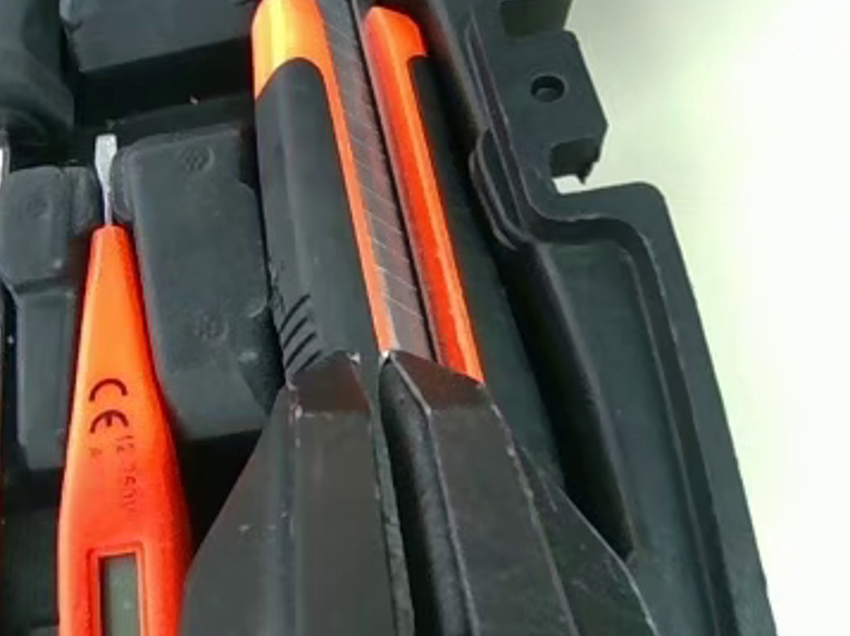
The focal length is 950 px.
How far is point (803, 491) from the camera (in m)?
0.134
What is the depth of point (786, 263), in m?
0.148
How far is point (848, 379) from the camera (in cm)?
13.9
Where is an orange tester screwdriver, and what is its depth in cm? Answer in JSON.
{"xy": [120, 549], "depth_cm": 12.4}
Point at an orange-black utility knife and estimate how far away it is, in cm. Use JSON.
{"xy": [358, 156], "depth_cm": 13.5}
